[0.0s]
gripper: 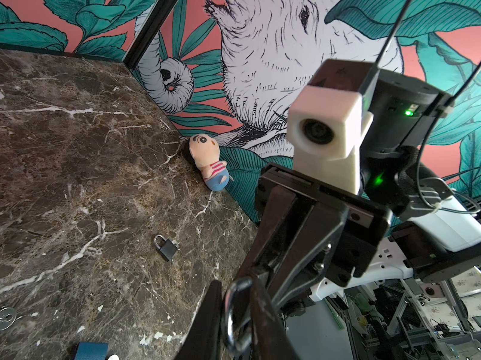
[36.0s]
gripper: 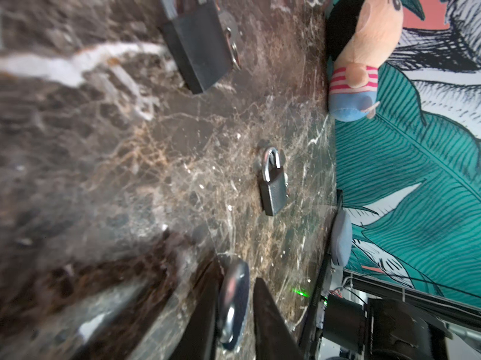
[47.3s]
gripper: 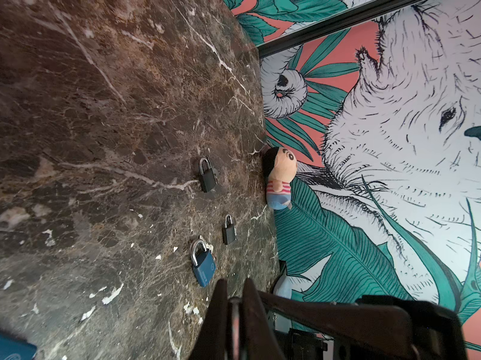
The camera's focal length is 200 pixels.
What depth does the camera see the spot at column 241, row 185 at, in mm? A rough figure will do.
469mm.
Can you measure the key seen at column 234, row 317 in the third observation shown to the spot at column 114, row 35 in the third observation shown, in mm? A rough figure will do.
266mm.
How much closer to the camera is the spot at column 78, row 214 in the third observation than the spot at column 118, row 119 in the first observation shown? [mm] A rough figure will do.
320mm.
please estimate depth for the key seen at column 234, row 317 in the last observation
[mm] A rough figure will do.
74mm.
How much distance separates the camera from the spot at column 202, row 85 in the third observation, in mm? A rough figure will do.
350mm.
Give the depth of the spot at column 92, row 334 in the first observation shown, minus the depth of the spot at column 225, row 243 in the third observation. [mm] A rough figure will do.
-110mm.
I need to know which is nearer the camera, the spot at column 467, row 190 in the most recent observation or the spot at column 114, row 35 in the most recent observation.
The spot at column 114, row 35 in the most recent observation.
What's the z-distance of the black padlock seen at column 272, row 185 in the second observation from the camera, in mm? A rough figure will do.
160mm.
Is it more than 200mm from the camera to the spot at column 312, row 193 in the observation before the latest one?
Yes.
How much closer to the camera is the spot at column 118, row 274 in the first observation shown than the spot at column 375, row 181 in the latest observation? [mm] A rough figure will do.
306mm.
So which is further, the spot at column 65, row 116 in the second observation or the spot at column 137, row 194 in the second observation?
The spot at column 137, row 194 in the second observation.
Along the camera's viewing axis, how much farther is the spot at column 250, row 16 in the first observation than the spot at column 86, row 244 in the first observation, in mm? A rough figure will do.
256mm.
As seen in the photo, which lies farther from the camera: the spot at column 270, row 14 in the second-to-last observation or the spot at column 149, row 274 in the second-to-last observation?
The spot at column 270, row 14 in the second-to-last observation.
